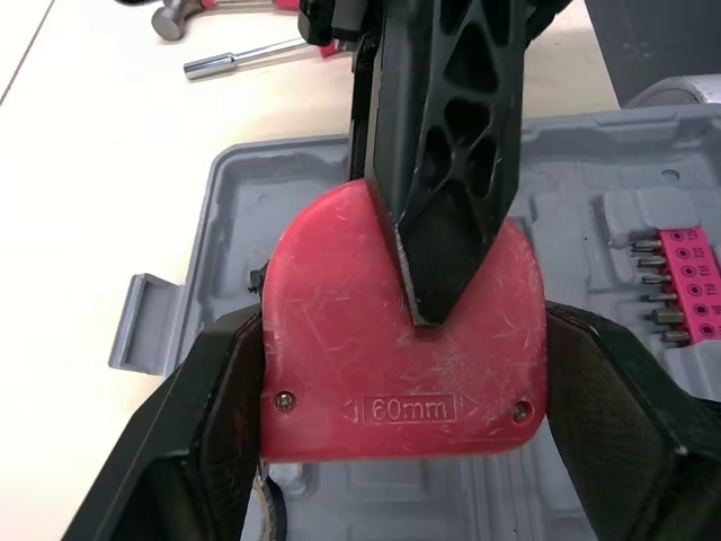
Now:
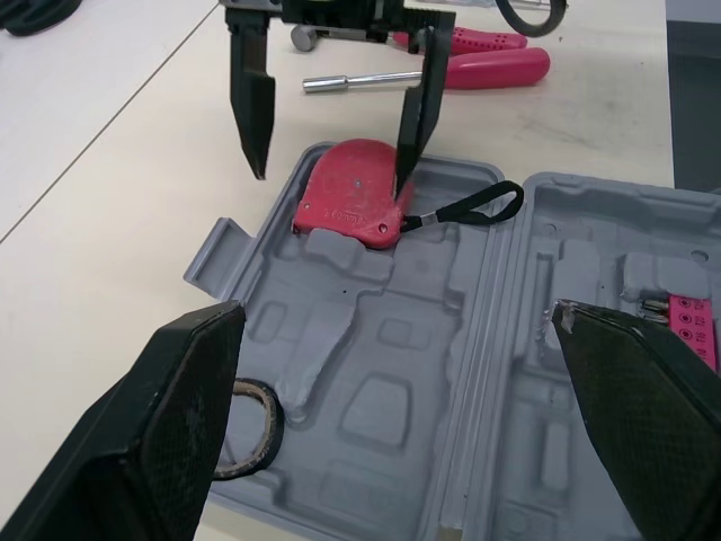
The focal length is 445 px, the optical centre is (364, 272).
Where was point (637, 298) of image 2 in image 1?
[626, 242]
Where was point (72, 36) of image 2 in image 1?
out of view
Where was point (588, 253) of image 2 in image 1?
[563, 204]
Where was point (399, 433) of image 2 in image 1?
[417, 471]
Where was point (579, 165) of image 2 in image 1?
hidden
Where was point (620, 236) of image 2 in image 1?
[587, 174]
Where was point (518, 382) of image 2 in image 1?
hidden
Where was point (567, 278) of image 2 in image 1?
[551, 243]
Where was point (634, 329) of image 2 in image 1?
on the gripper
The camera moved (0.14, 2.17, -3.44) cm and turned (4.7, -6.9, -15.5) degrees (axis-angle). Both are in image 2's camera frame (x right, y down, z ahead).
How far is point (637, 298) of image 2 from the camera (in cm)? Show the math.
Same point in image 1: (626, 242)
Lens distortion: small
Without the rotation = (626, 242) rotated by (-4.7, 6.9, 15.5) degrees = (698, 362)
Shift in y = 362 - 298 = 64 px
Pixels from centre = 362 - 272 = 90 px
Depth = (focal length * move down - pixels from centre * move ahead) / shift = (445 * 2.17 - 90 * (-3.44)) / 64 = (965.65 - (-309.6)) / 64 = 1275.25 / 64 = 19.9 cm
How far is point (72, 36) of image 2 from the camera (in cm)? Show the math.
Same point in image 1: out of view, so can't triangulate
Estimated depth ~ 43.4 cm
